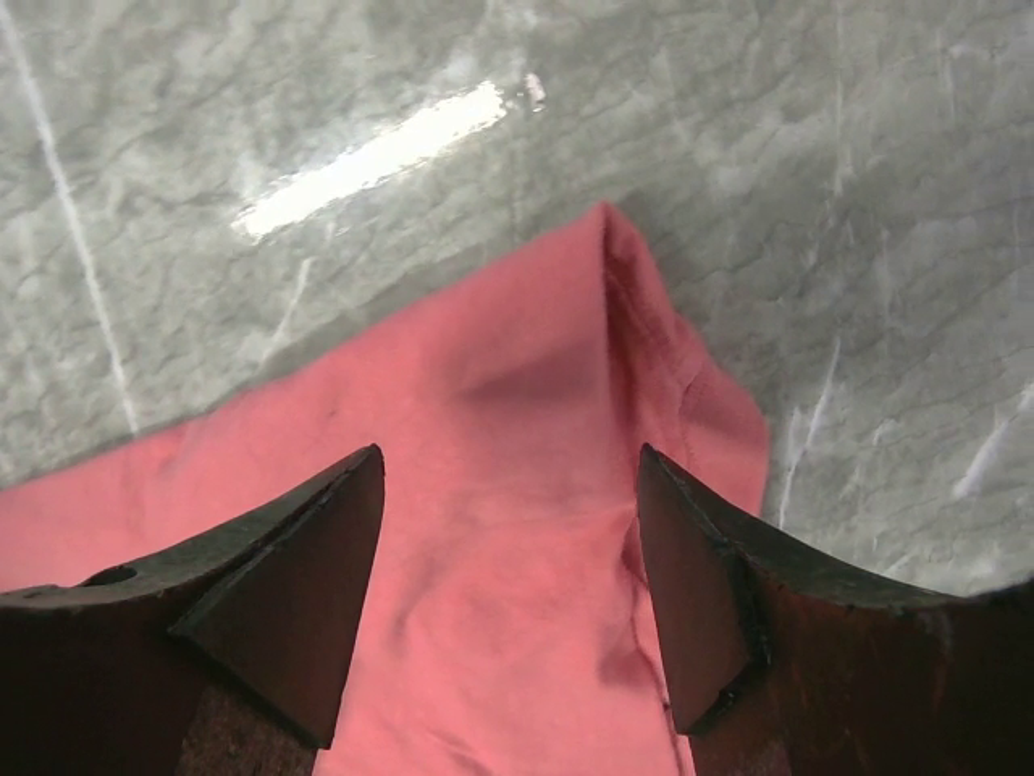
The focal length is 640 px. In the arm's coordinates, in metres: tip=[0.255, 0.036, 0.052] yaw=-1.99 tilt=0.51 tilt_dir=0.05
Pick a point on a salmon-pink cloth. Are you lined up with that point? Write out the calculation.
Salmon-pink cloth: at (511, 395)
Spot straight below the gripper: (544, 398)
Offset right in the picture ≈ -0.010 m
Offset up in the picture ≈ 0.000 m
Picture right, in the arm's axes = (cos(yaw), sin(yaw)) = (cos(-1.99), sin(-1.99)) = (-0.407, -0.913)
Picture up, in the arm's axes = (-sin(yaw), cos(yaw)) = (0.913, -0.407)
Move = offset right × picture right + offset up × picture up = -0.010 × (-0.407, -0.913) + 0.000 × (0.913, -0.407) = (0.004, 0.009) m
Target = tip + move = (0.255, 0.036) + (0.004, 0.009) = (0.259, 0.045) m
Distance to move = √(0.004² + 0.009²) = 0.010 m
Lined up (within 0.02 m)? 0.010 < 0.02, so yes
